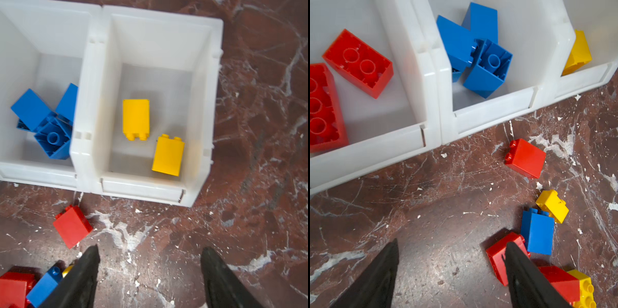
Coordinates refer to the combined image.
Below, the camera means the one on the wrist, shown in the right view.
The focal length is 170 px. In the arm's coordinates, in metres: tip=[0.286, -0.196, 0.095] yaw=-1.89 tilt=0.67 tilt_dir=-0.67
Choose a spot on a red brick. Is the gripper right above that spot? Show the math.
Red brick: at (496, 256)
Spot straight below the gripper: (427, 220)
Error right in the image ≈ 0.069 m
Error up in the image ≈ -0.034 m
Image right, in the arm's axes = (cos(yaw), sin(yaw)) = (cos(-1.89), sin(-1.89)) = (-0.314, -0.949)
Image up, in the arm's axes = (-sin(yaw), cos(yaw)) = (0.949, -0.314)
Move = error right · image right + error up · image up = 0.069 · (-0.314, -0.949) + (-0.034) · (0.949, -0.314) = (-0.054, -0.055) m
New position = tip + move = (0.286, -0.196) + (-0.054, -0.055) = (0.232, -0.251) m
Distance to move = √((-0.054)² + (-0.055)²) = 0.077 m
Lined up (within 0.02 m)? 0.077 ≥ 0.02, so no
